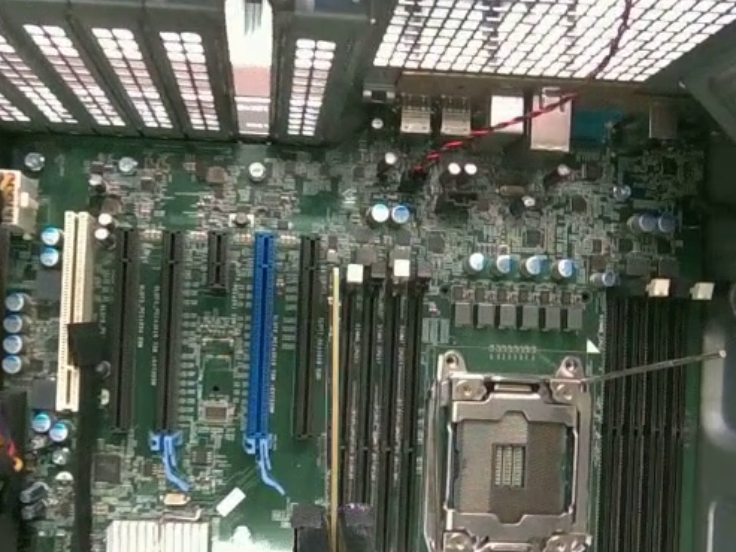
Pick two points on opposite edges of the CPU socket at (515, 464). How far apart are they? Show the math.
Actual size ~ 7.7 cm
Endpoints: (426, 461), (590, 467)
Apparent size = sqrt((590 - 426)**2 + (467 - 461)**2) = 164 px
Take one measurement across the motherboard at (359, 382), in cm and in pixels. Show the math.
Actual size ~ 31.9 cm
Endpoints: (6, 383), (696, 382)
Apparent size = sqrt((696 - 6)**2 + (383 - 382)**2) = 690 px
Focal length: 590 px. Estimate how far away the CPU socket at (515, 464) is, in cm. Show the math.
Distance = focal length * actual size / apparent size = 590 * 7.7 / 164 = 27.7 cm
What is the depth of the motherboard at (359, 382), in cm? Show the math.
Distance = focal length * actual size / apparent size = 590 * 31.9 / 690 = 27.3 cm
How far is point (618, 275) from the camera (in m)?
0.273
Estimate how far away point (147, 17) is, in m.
0.165
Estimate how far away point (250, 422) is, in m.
0.257
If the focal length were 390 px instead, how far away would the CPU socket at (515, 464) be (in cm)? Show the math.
Distance = focal length * actual size / apparent size = 390 * 7.7 / 164 = 18.3 cm
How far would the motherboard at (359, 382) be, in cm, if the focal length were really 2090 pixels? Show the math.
Distance = focal length * actual size / apparent size = 2090 * 31.9 / 690 = 96.6 cm
